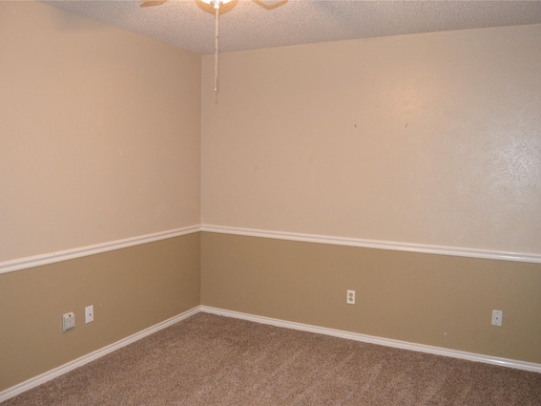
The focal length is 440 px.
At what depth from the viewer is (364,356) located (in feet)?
10.6

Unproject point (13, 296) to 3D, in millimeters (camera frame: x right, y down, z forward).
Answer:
(-1488, 542, 2516)

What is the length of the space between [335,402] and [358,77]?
2.29m

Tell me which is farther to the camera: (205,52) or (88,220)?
(205,52)

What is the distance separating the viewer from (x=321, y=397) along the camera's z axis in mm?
2642

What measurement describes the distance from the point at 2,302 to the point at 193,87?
230 cm

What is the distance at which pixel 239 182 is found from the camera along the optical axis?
389cm

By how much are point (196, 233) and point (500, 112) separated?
2.61m

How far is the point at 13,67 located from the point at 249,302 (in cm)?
255

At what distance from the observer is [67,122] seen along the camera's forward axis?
9.09 feet

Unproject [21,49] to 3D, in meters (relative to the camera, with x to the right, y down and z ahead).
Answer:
(-1.41, -0.87, 2.46)

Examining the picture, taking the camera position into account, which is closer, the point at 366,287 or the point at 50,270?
the point at 50,270

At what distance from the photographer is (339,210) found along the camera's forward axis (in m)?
3.52

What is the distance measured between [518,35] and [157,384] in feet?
10.6

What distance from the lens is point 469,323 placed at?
10.4ft

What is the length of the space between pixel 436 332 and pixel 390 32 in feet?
7.26

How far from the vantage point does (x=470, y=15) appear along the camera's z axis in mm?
2743

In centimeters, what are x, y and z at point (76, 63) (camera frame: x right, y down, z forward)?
(-125, -90, 280)

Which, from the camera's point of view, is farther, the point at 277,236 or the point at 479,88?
the point at 277,236

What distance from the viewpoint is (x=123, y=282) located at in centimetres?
327

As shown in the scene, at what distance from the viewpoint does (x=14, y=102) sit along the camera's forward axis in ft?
8.04
